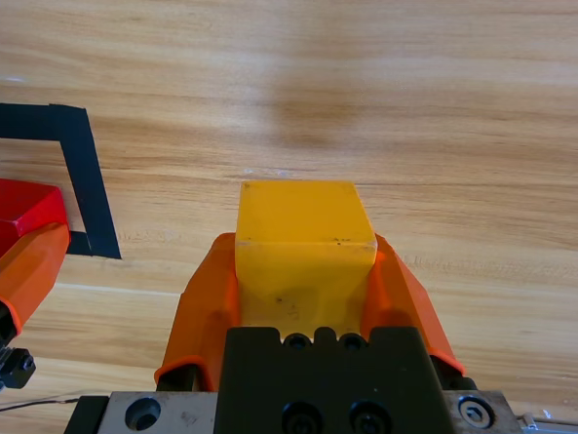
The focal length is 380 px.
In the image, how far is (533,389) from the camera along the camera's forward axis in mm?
302

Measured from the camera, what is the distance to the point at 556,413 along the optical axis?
12.49 inches

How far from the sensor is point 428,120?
19.2 cm

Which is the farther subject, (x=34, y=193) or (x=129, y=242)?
(x=129, y=242)

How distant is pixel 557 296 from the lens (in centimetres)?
24.9

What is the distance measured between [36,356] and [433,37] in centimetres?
37.7

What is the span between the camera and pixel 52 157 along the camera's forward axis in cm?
21.5

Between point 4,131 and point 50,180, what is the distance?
0.034 m

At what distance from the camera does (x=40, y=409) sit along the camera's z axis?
36.8 centimetres

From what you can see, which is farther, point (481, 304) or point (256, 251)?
point (481, 304)

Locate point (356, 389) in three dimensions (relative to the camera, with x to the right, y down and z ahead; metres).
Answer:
(0.012, 0.032, 0.069)

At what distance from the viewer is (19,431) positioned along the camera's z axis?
396 millimetres

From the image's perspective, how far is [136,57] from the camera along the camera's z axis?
0.600ft

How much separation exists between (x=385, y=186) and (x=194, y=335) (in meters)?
0.149

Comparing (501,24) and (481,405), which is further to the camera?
(501,24)

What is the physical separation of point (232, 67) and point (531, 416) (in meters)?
0.360

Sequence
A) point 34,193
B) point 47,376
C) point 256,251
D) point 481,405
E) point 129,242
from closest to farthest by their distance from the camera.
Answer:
1. point 481,405
2. point 256,251
3. point 34,193
4. point 129,242
5. point 47,376

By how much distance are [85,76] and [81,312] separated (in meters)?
0.182

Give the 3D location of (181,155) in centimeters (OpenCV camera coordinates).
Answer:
(-5.9, -3.4, 21.0)

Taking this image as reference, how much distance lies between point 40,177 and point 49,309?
120 mm

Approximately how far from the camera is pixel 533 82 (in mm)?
179

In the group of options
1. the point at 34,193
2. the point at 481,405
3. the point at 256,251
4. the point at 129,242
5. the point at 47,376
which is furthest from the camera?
the point at 47,376

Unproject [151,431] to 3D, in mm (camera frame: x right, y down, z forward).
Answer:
(-26, 41, 72)
